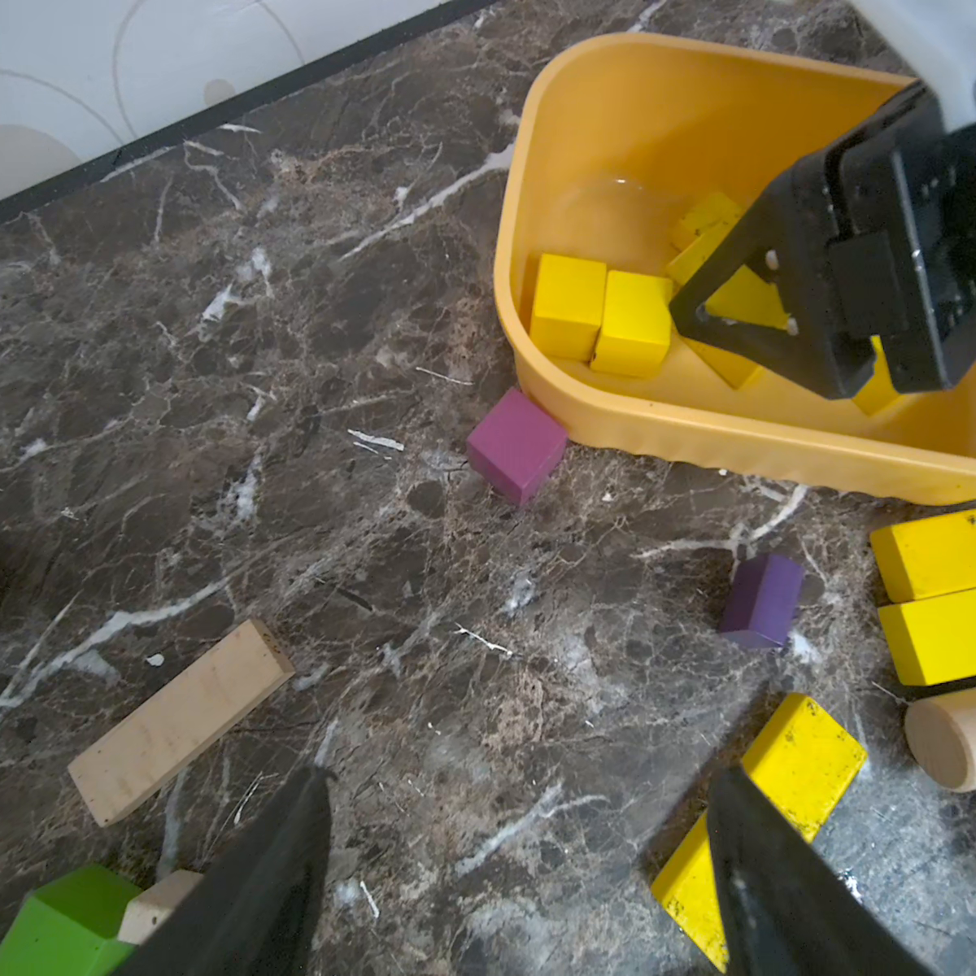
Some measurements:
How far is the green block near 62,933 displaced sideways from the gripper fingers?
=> 13.9 cm left
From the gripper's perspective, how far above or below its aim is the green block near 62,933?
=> 10.1 cm down
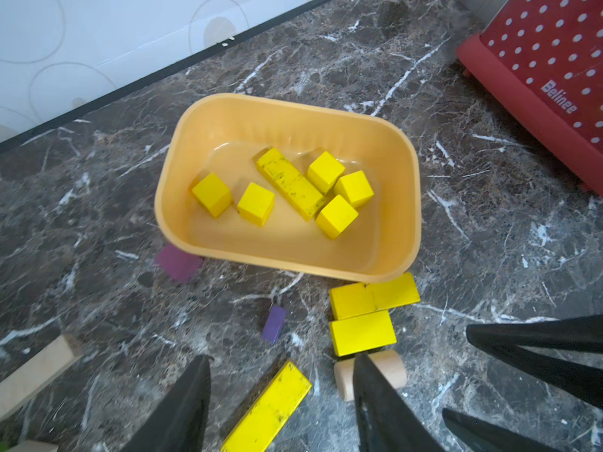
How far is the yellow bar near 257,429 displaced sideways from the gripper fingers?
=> 2.1 cm left
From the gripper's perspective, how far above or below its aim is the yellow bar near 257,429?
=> 16.4 cm down
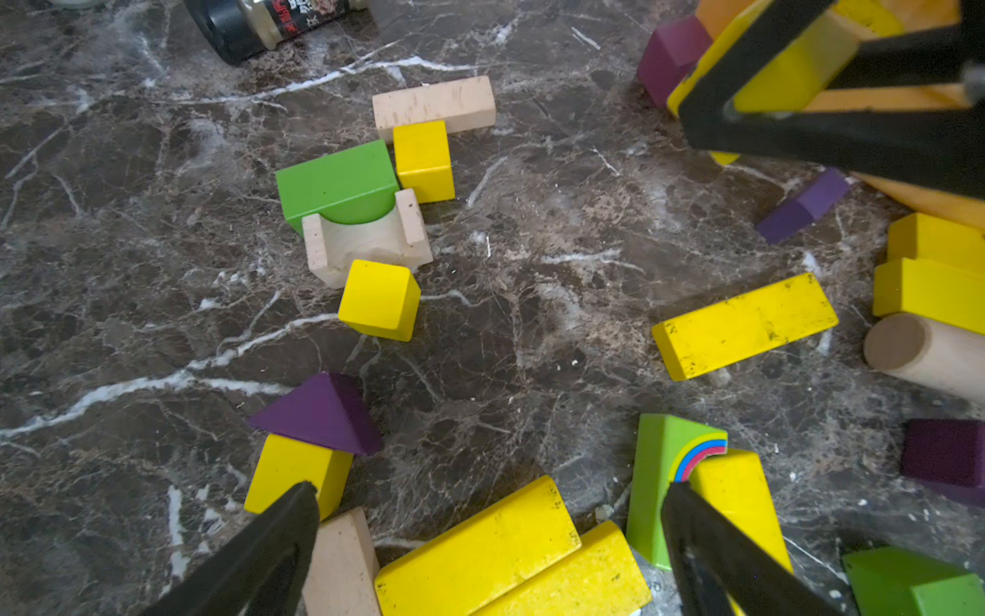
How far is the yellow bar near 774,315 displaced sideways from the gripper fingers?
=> 15.1 cm right
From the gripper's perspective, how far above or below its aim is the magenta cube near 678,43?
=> 12.6 cm up
